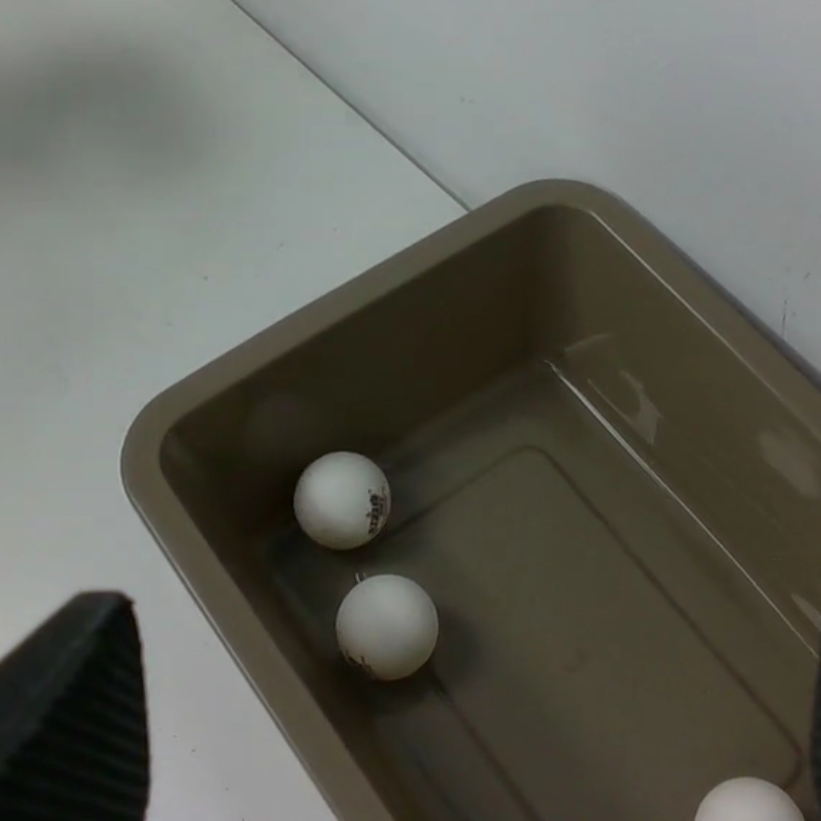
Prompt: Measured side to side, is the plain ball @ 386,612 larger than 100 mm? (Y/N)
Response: N

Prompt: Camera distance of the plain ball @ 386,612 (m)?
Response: Looks like 0.492 m.

